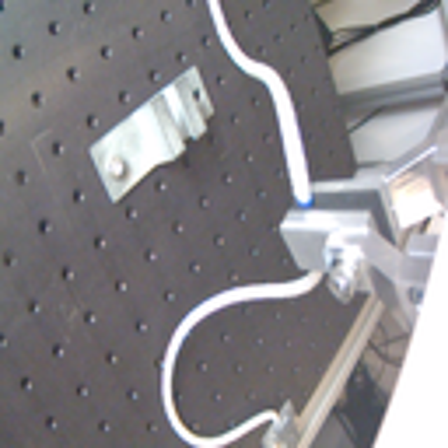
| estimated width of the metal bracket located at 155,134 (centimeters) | 3.4 |
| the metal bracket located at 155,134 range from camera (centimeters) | 22.0 |
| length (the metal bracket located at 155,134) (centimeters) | 8.9 |
